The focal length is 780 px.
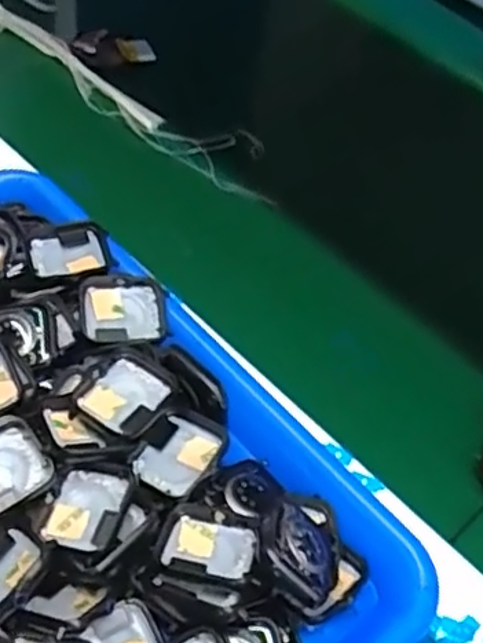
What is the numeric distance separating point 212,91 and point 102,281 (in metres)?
0.52

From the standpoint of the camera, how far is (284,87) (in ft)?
2.99

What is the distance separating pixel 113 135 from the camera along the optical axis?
20.46 inches

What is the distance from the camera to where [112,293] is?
0.39 meters

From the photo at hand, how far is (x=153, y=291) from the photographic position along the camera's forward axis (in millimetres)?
396

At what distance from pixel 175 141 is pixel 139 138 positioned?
2.4cm

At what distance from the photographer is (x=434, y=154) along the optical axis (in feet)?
3.39

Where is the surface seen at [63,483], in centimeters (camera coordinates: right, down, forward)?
(-7.9, 7.2, 33.4)

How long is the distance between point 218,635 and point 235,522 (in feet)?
0.16

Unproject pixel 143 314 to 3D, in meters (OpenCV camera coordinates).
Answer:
(-0.050, -0.002, 0.393)

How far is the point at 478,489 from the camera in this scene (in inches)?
15.59

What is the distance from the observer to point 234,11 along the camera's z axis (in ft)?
2.57

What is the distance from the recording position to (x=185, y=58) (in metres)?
0.80

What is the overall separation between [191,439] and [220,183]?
7.88 inches

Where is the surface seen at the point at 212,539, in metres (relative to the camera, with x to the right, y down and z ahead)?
(-0.013, 0.095, 0.331)

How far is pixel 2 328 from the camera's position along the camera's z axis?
36.6cm
